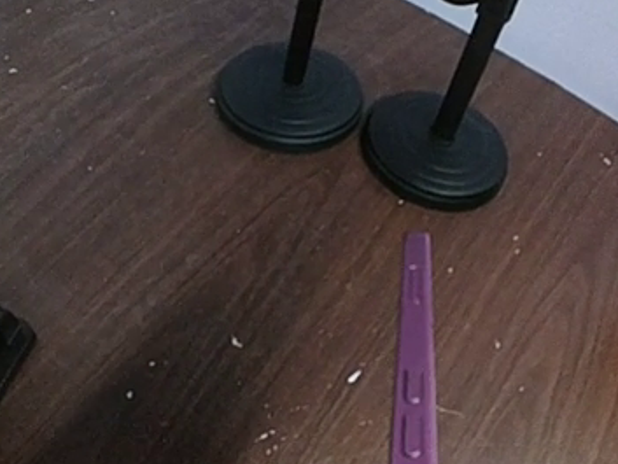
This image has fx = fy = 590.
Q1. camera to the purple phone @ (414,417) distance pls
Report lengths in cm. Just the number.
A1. 10.1

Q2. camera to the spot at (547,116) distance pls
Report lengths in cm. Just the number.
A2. 48.7

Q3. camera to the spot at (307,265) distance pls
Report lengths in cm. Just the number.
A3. 36.2

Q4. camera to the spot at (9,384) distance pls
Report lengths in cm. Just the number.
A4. 29.2

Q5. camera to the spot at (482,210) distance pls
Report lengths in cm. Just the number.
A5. 40.8

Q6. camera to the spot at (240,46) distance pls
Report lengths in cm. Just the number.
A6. 47.9

